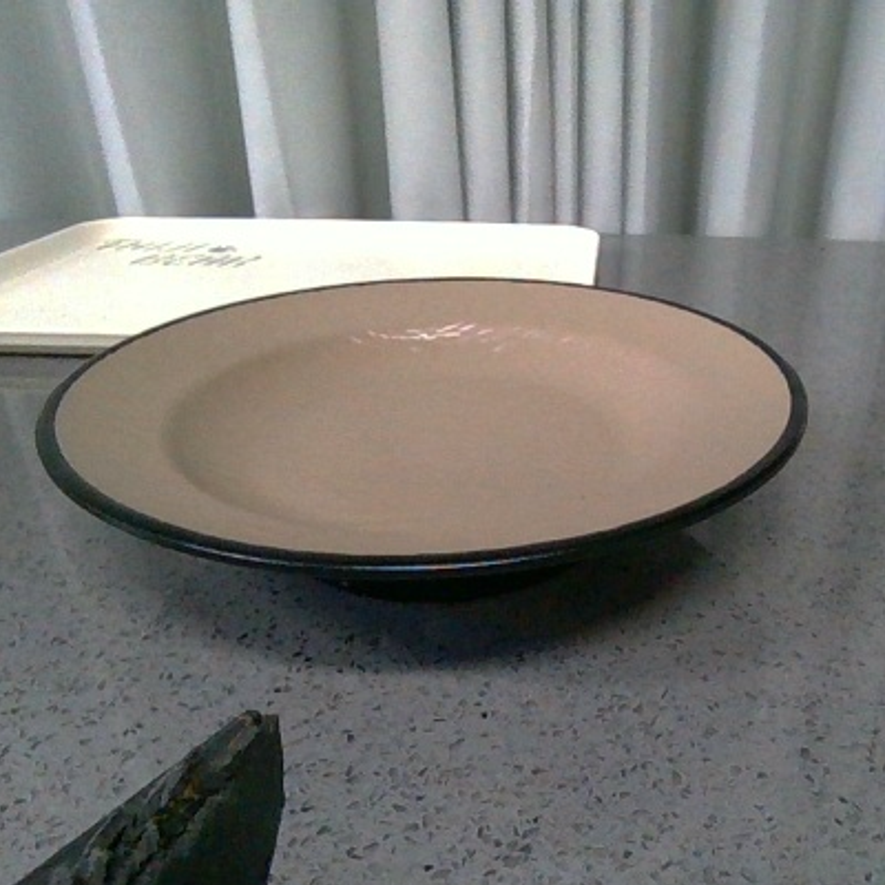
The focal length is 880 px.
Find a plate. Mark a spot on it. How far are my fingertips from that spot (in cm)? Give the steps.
Where the fingertips would meet: at (618, 739), depth ≈ 10.0 cm
Plate: at (430, 408), depth ≈ 32.4 cm
Forward = object depth - fingertip depth = 32.4 - 10.0 = 22.4 cm
Right of the fingertips ≈ -5.2 cm
Down from the fingertips ≈ -7.2 cm
Straight-line distance = √(forward² + right² + down²) = √(22.4² + (-5.2)² + (-7.2)²) = 24.1 cm
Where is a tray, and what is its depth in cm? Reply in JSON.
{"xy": [217, 277], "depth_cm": 55.1}
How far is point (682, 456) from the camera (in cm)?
25.2
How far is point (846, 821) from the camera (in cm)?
18.3
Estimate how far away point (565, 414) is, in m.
0.315
